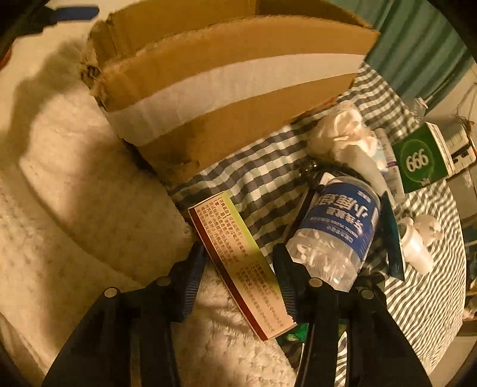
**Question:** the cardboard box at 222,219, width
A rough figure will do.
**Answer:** Looks like 3 cm.

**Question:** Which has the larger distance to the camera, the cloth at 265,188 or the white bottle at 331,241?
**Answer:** the cloth

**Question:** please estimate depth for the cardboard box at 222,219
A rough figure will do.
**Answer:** That's 13 cm.

